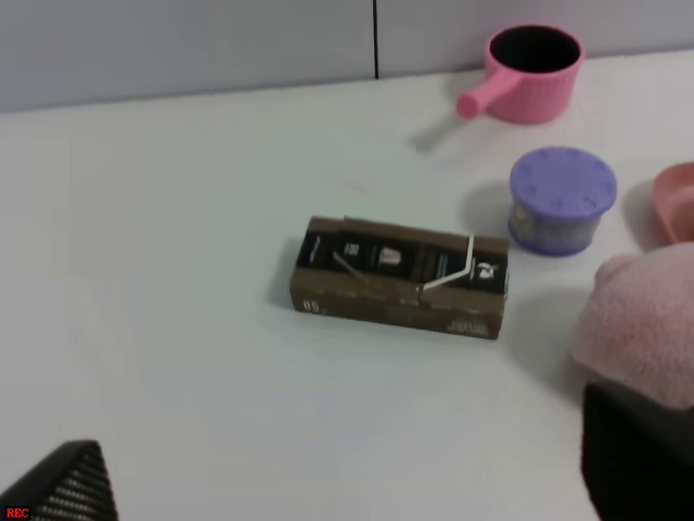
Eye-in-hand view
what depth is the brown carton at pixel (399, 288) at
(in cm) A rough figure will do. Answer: 47 centimetres.
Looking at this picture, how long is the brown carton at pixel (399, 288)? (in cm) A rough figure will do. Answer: 16 centimetres.
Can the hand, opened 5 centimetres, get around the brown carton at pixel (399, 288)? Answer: No.
